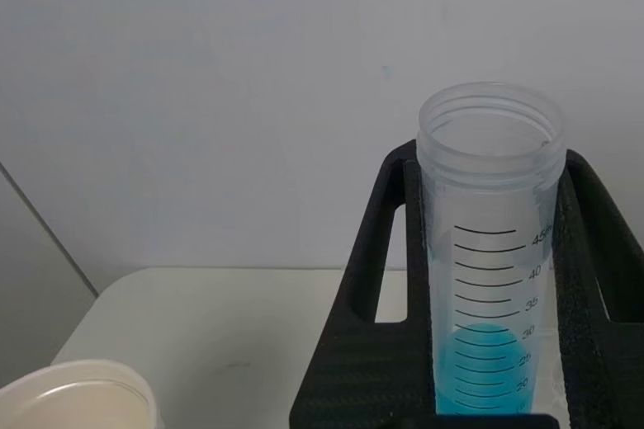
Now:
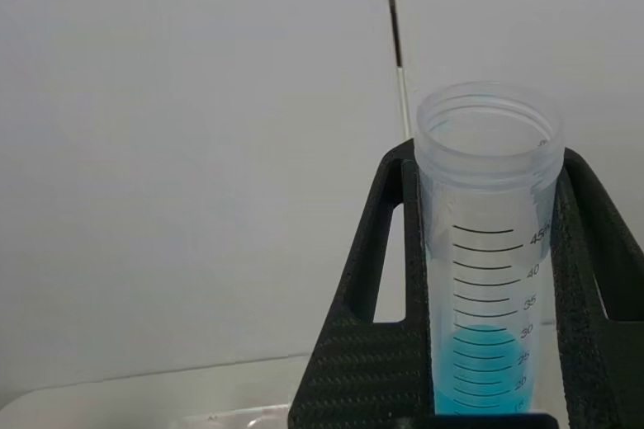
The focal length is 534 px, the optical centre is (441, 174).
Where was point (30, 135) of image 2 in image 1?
out of view
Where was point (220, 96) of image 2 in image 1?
out of view
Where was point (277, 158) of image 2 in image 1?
out of view
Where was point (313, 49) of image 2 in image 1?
out of view
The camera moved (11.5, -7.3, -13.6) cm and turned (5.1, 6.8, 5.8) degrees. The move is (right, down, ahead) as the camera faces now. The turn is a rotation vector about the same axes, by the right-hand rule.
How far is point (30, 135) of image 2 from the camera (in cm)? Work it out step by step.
In image 1: out of view, so can't triangulate
Estimated depth ≈ 32.8 cm
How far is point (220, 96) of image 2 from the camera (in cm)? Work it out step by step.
In image 1: out of view, so can't triangulate
Estimated depth ≈ 32.7 cm
